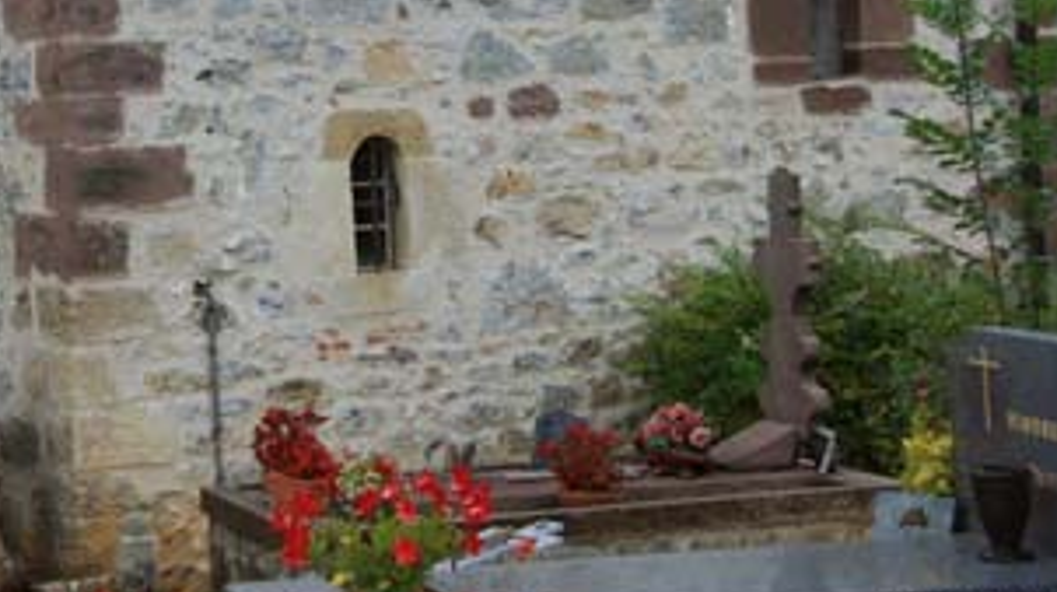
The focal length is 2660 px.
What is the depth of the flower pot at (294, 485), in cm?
957.8
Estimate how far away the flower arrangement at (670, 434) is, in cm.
1041.4
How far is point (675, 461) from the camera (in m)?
10.336
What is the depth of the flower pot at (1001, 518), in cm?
793.0
